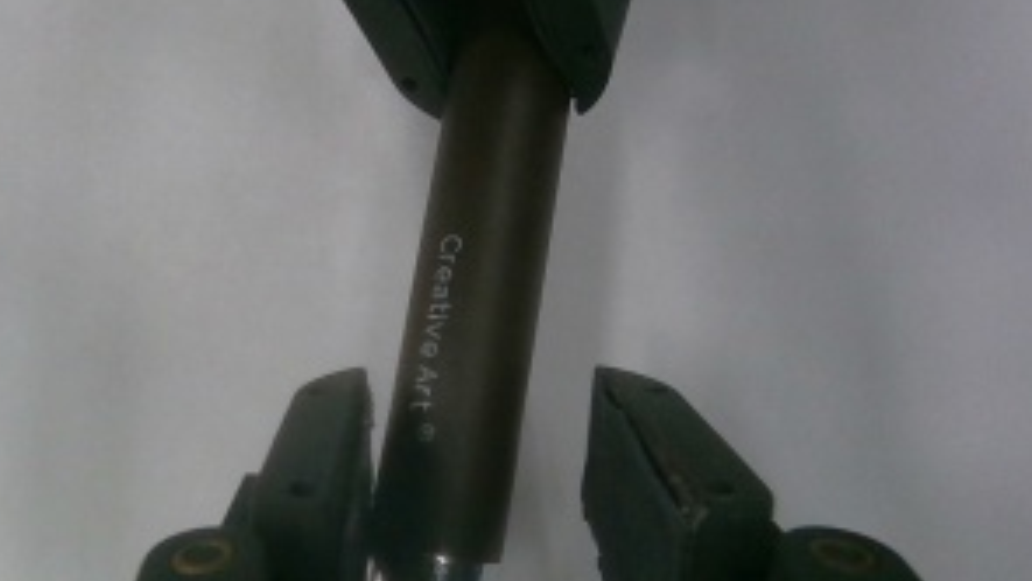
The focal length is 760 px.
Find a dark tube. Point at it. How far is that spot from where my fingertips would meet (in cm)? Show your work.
Where the fingertips would meet: at (471, 436), depth ≈ 11.4 cm
Dark tube: at (446, 488), depth ≈ 9.8 cm
Forward = object depth − fingertip depth = 9.8 − 11.4 = -1.6 cm
Right of the fingertips ≈ -0.5 cm
Down from the fingertips ≈ 0.6 cm
Total distance = √(forward² + right² + down²) = √((-1.6)² + (-0.5)² + 0.6²) = 1.8 cm
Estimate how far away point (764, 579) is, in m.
0.072
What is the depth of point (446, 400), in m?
0.101
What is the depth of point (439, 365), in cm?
10.2
